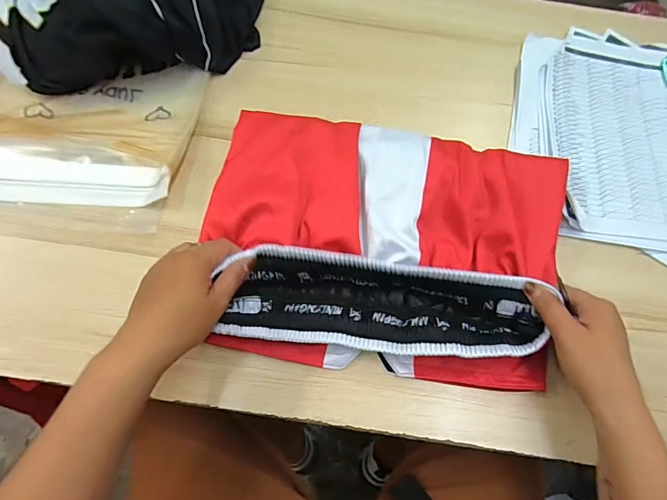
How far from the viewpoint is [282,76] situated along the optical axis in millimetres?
510

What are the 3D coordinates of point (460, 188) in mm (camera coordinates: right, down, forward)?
(131, -63, 391)

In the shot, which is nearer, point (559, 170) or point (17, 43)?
point (559, 170)

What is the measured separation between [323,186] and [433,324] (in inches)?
6.93

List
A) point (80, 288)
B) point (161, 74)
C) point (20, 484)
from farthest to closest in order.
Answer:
point (161, 74), point (80, 288), point (20, 484)

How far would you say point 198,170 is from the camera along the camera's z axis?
45.9 cm

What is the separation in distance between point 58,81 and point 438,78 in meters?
0.440

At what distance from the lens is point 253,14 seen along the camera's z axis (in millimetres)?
521

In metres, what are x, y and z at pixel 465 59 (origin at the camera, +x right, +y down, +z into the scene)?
(0.178, -0.254, 0.508)

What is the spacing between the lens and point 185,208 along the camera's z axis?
17.32 inches

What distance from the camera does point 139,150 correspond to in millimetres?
435

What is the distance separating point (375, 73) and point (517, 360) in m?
0.388

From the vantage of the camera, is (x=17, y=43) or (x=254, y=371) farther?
(x=17, y=43)

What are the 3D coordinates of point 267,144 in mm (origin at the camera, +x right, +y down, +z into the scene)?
(-67, -111, 421)

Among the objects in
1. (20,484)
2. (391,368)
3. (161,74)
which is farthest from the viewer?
(161,74)

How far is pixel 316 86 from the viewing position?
50.9 centimetres

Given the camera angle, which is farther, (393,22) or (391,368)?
(393,22)

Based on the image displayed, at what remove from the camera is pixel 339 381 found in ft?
1.207

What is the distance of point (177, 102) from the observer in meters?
0.477

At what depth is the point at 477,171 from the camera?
39.8cm

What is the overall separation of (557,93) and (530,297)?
0.293 m

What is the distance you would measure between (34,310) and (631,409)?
21.24 inches

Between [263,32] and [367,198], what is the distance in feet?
0.980
